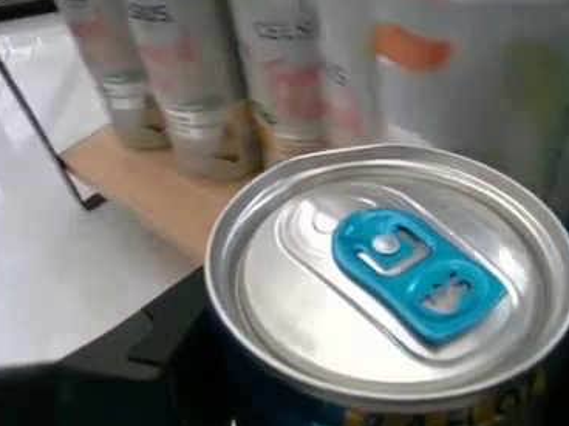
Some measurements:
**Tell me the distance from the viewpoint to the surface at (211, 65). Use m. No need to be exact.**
0.23

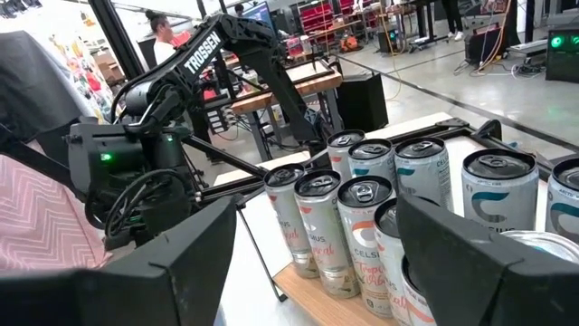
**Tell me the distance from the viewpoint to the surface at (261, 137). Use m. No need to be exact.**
2.02

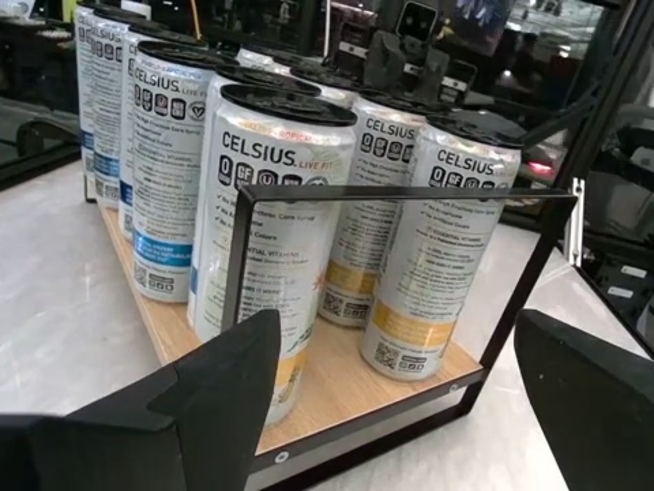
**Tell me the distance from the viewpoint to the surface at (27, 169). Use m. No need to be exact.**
0.54

